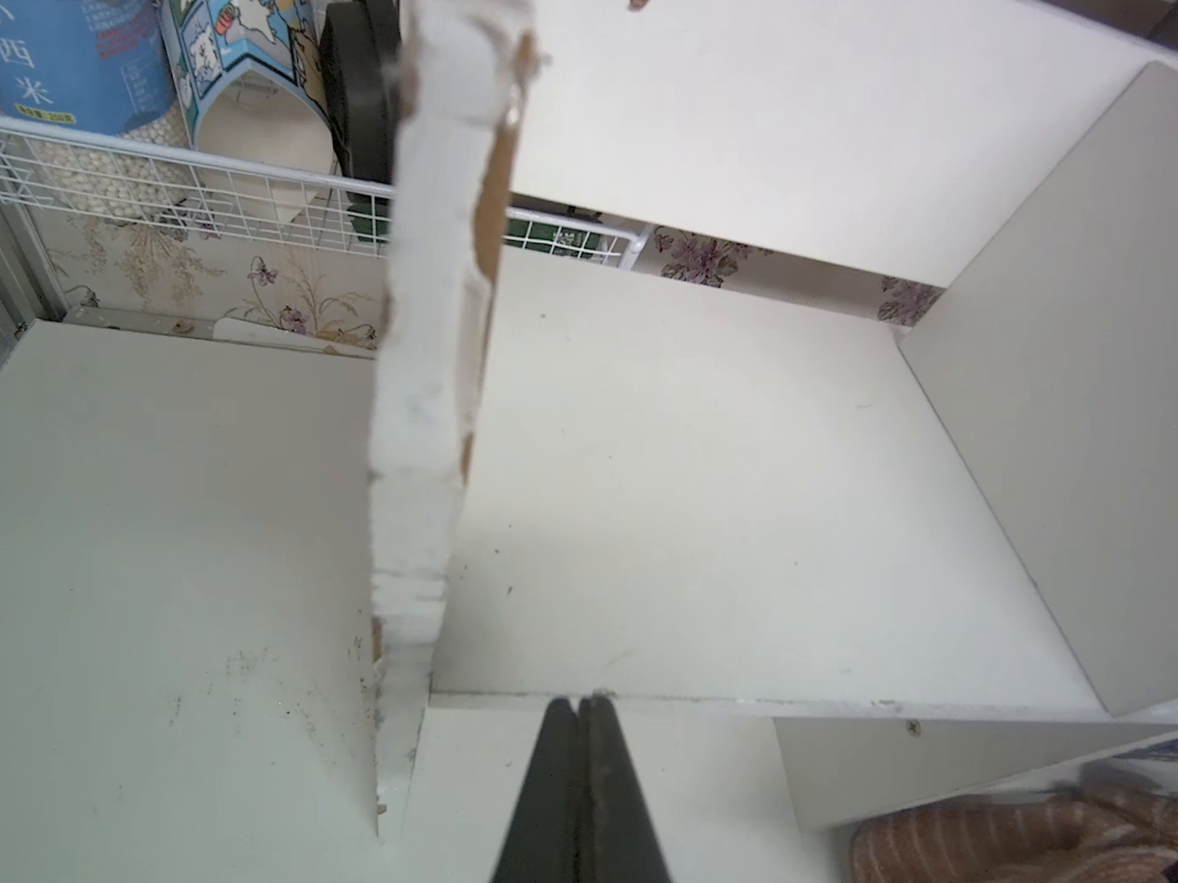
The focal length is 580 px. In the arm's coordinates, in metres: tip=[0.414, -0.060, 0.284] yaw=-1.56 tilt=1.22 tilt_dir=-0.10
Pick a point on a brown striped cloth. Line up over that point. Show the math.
Brown striped cloth: pixel (1079, 855)
Where the gripper would land: (430, 878)
Gap right in the picture ≈ 0.276 m
Gap up in the picture ≈ 0.003 m
Picture right, in the arm's axes = (cos(yaw), sin(yaw)) = (cos(-1.56), sin(-1.56)) = (0.011, -1.000)
Picture up, in the arm's axes = (-sin(yaw), cos(yaw)) = (1.000, 0.011)
Move = gap right × picture right + gap up × picture up = 0.276 × (0.011, -1.000) + 0.003 × (1.000, 0.011) = (0.006, -0.276) m
Target = tip + move = (0.414, -0.060) + (0.006, -0.276) = (0.420, -0.336) m
Length of the move = √(0.006² + (-0.276)²) = 0.276 m
Lined up before the move (within 0.02 m)? 0.276 ≥ 0.02, so no
